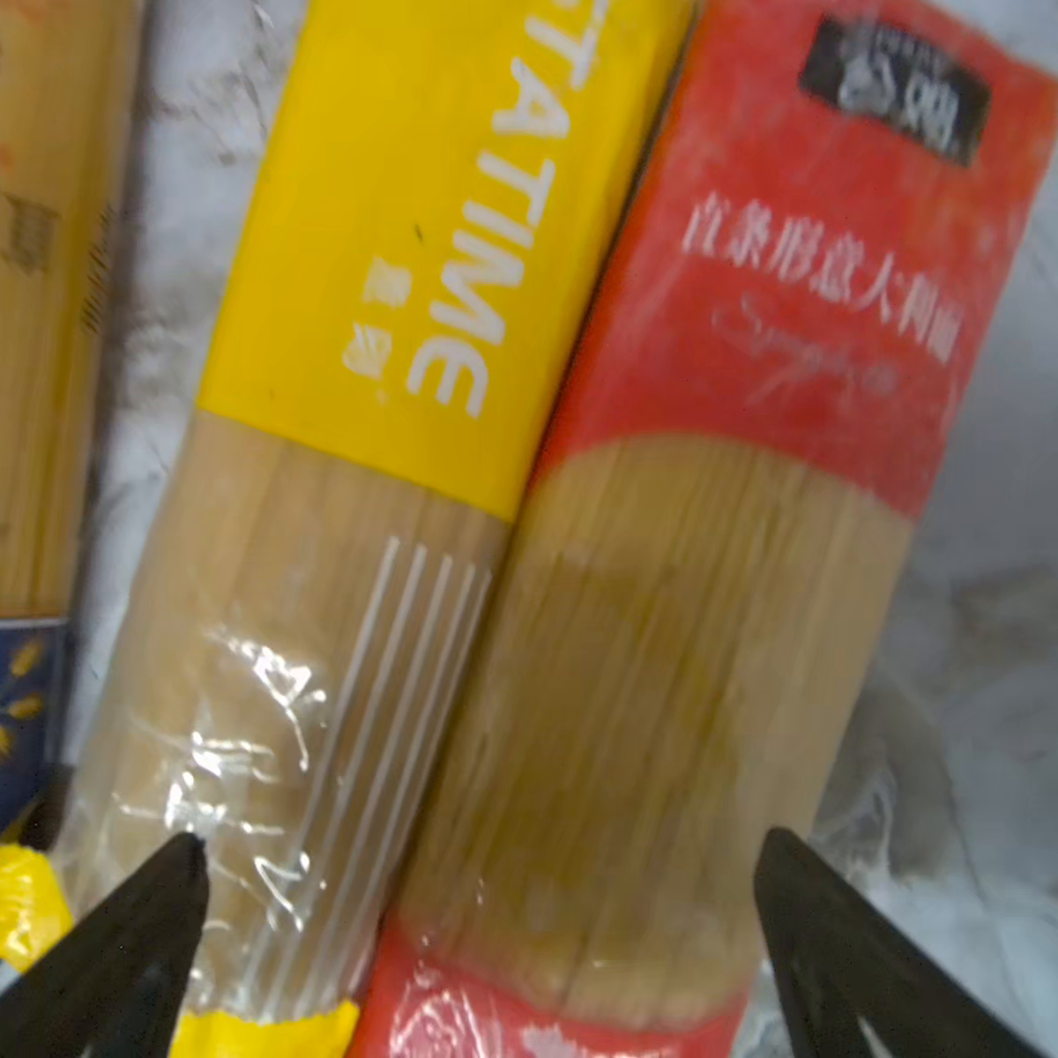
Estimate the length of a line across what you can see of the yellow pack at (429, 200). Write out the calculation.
Real span: about 7.3 cm
Edge pixels: (269, 144), (600, 261)
Apparent span = sqrt((600 - 269)^2 + (261 - 144)^2) = 351 px
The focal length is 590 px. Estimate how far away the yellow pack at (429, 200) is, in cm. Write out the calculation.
Depth = focal length * real span / apparent span = 590 * 7.3 / 351 = 12.3 cm
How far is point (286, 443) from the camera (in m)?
0.118
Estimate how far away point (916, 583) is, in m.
0.148
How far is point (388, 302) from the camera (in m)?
0.119
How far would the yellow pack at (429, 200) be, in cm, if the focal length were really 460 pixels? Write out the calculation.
Depth = focal length * real span / apparent span = 460 * 7.3 / 351 = 9.6 cm
